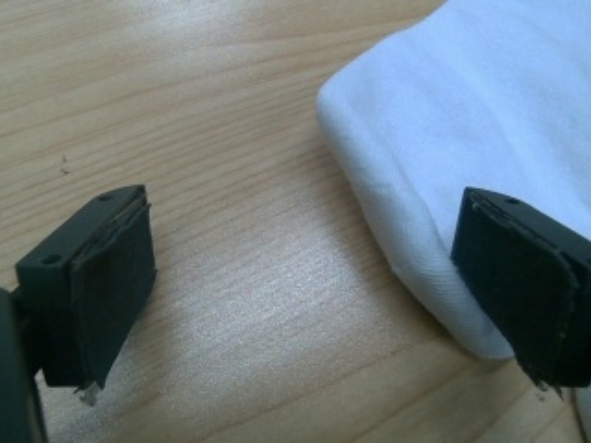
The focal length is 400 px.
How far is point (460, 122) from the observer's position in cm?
11.0

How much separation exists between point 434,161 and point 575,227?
1.46 inches

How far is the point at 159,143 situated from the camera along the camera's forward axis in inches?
4.60

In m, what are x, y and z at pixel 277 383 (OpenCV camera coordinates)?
(-0.004, 0.037, 0.092)

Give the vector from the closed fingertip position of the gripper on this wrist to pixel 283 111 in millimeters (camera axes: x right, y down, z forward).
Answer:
(-9, -36, 13)

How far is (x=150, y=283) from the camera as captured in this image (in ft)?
0.32

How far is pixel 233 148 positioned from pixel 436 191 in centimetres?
5.8

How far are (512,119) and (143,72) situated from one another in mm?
114

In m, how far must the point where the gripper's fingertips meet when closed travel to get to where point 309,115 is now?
0.04

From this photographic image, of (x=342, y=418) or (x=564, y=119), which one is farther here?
(x=564, y=119)

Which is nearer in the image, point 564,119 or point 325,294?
point 325,294

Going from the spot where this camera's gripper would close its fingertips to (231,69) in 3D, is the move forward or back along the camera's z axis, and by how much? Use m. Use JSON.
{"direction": "forward", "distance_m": 0.019}

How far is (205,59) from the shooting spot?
5.20 inches

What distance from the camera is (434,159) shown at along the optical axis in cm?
10.4

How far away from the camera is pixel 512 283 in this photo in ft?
0.25

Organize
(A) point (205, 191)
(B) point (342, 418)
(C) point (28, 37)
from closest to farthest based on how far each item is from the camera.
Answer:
(B) point (342, 418), (A) point (205, 191), (C) point (28, 37)

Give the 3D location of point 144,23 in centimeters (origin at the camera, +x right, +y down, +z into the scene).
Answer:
(-5.3, -7.0, 13.8)

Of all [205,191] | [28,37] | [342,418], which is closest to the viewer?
[342,418]

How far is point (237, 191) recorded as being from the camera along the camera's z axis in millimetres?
112

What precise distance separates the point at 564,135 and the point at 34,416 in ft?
0.47

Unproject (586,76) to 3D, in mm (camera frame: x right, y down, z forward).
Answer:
(95, -47, 135)

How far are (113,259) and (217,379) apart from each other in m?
0.04

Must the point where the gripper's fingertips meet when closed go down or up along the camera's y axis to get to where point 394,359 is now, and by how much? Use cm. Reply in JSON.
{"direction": "down", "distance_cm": 3.1}

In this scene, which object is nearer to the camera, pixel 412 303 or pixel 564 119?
pixel 412 303

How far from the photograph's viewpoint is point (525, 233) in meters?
0.07

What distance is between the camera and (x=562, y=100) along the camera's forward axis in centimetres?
13.0
